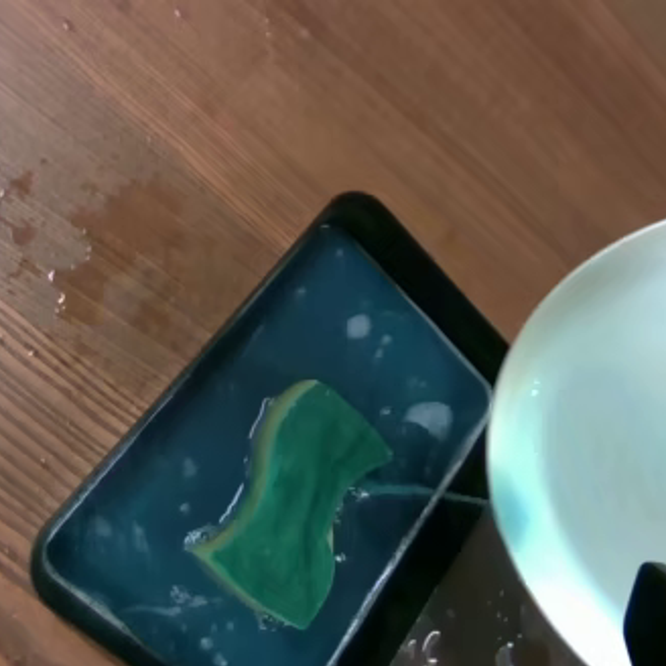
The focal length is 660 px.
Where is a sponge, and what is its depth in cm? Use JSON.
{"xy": [295, 498], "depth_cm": 37.0}
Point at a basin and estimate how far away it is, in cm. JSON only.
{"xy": [159, 468], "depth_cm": 34.4}
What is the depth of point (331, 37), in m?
0.426
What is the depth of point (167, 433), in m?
0.348
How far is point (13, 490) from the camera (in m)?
0.316
